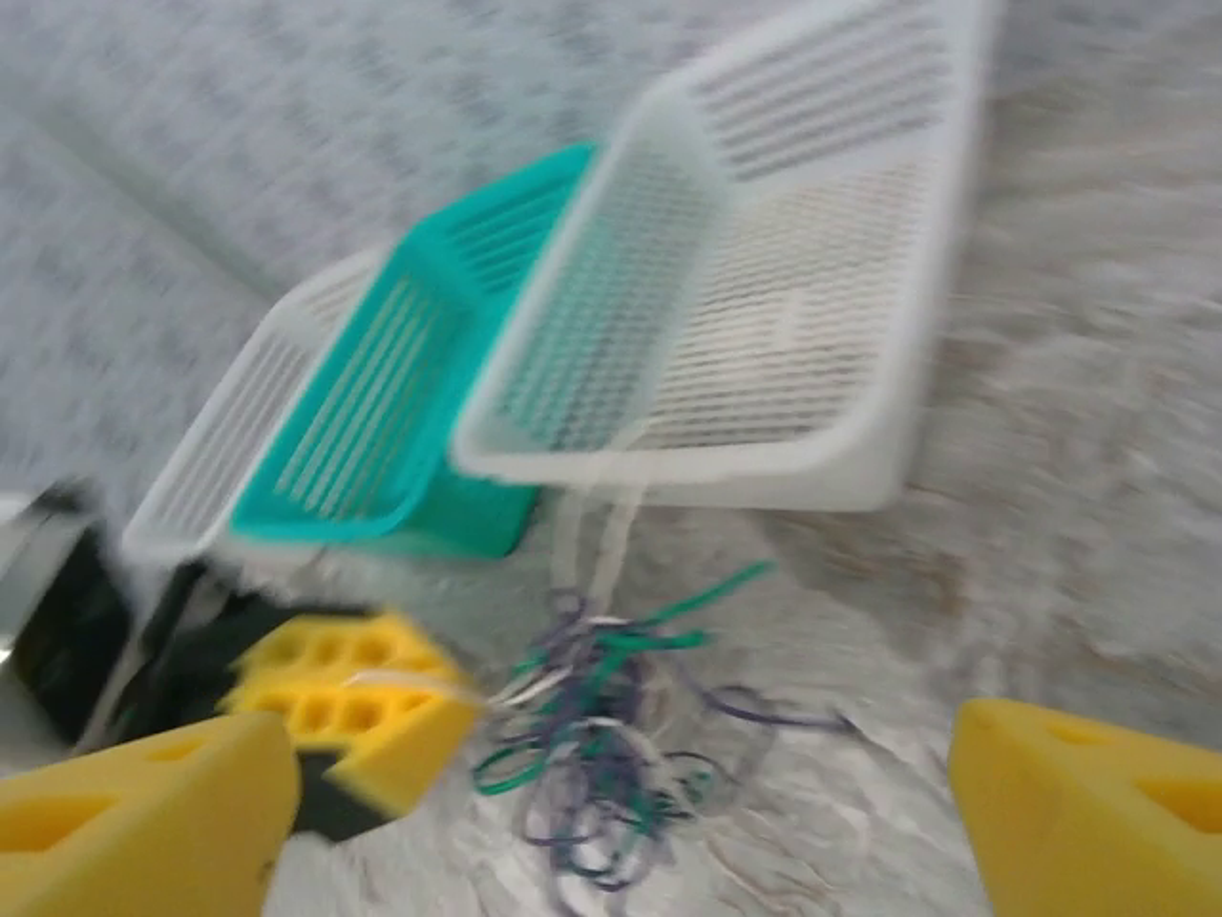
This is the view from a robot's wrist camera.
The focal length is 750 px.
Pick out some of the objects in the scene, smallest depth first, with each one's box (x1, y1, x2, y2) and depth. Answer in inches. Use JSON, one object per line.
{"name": "white plastic basket", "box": [453, 0, 999, 510], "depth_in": 20.4}
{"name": "teal plastic basket", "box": [231, 145, 592, 556], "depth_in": 26.0}
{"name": "white plastic basket", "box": [122, 248, 388, 565], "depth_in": 30.9}

